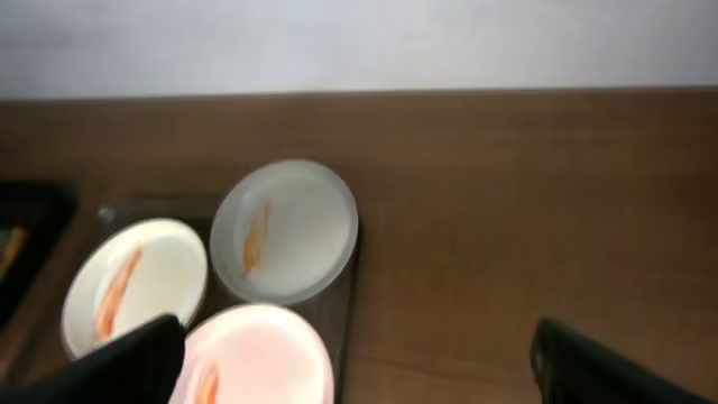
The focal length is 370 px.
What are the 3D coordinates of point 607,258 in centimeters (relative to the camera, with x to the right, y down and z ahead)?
(27.6, 6.4, 39.5)

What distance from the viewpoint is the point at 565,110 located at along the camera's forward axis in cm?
51.3

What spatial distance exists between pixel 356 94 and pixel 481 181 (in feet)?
0.840

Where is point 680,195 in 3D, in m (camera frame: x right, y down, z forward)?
(0.378, -0.006, 0.419)

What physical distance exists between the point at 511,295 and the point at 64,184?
69.9 cm

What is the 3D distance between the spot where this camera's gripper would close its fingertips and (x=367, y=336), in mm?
318

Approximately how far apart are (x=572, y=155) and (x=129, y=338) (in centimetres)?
52.3

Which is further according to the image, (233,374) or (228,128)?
(228,128)

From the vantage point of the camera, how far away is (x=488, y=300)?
0.392 m

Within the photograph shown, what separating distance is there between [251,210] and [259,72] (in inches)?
10.06

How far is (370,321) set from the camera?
0.401m

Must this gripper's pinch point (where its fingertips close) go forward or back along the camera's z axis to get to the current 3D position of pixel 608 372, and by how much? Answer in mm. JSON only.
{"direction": "back", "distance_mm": 28}

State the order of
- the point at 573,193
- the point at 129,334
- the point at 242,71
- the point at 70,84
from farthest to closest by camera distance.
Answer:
the point at 70,84, the point at 242,71, the point at 573,193, the point at 129,334

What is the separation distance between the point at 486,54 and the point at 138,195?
1.830 feet

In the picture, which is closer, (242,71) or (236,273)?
(236,273)

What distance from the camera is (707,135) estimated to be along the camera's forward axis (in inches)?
17.94

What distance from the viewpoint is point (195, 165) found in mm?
575

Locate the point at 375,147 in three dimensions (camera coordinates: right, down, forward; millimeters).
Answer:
(29, -78, 534)

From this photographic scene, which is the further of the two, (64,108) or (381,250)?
(64,108)

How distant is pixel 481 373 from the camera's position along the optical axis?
35.6 cm

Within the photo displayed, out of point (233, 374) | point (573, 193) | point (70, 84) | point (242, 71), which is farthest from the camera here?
point (70, 84)

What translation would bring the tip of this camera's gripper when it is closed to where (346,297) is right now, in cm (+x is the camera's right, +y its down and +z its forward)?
(-1.1, 7.7, 32.3)

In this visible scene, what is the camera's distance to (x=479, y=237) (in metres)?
0.432

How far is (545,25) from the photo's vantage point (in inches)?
18.17

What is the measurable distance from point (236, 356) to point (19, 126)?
696mm

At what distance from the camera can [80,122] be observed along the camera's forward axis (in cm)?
68.8

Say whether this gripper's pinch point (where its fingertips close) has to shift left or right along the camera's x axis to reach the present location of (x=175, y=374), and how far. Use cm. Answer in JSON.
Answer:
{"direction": "left", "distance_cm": 4.6}
